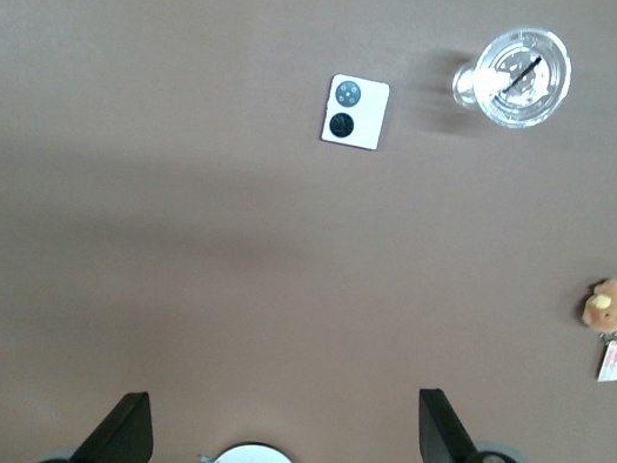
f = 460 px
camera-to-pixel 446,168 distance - 62 centimetres
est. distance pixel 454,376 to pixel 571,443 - 23 centimetres
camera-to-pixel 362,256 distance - 65 centimetres
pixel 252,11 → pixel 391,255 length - 37 centimetres
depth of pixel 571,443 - 72 centimetres
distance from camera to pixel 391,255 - 65 centimetres
